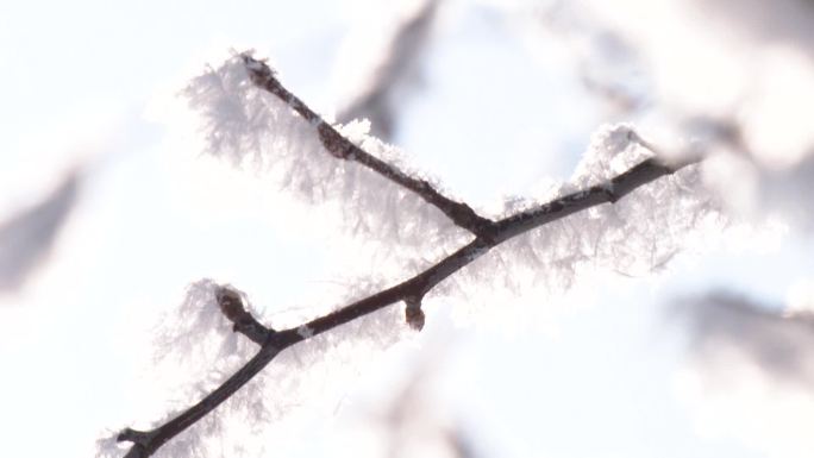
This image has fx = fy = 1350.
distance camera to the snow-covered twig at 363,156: 0.204 m.
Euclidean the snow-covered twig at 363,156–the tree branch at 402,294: 0.022 m.
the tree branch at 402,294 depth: 0.206 m.
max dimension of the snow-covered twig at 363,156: 0.046 m.
